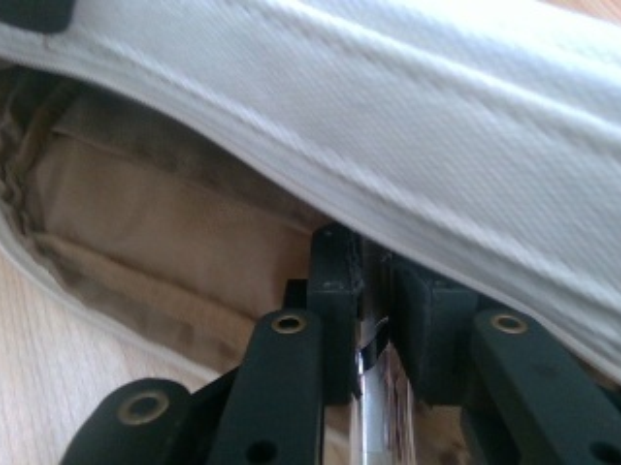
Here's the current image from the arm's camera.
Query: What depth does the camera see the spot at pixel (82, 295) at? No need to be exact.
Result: 13 centimeters.
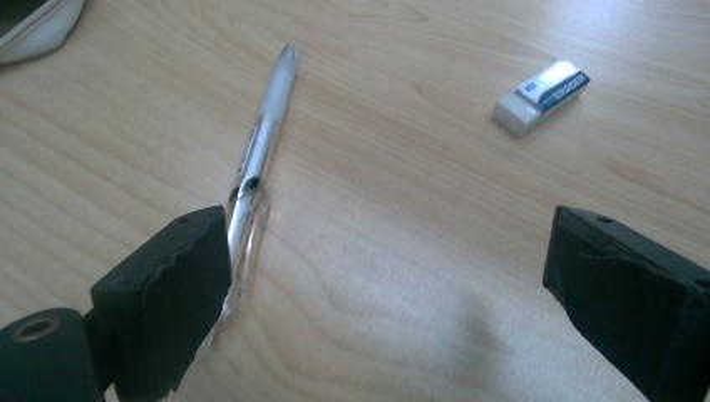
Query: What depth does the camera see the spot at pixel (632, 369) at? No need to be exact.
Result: 7 centimeters.
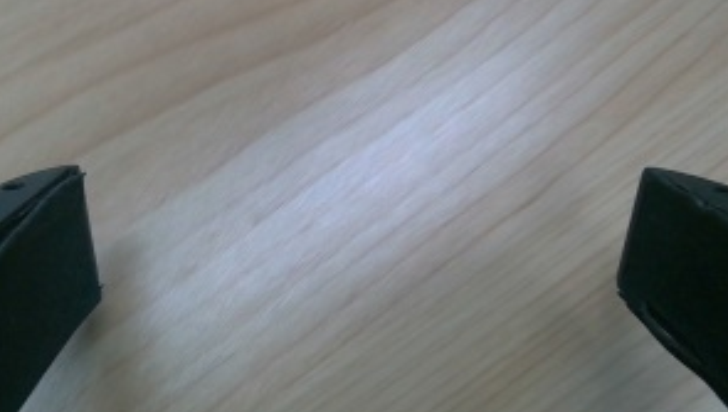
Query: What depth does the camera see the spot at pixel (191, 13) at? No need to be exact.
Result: 12 centimeters.
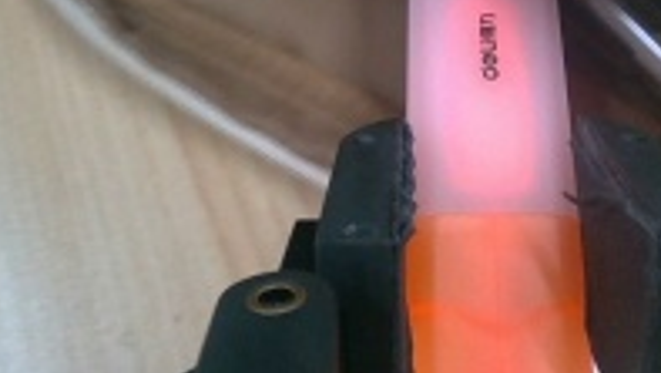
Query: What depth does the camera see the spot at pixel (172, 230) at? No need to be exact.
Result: 15 centimeters.
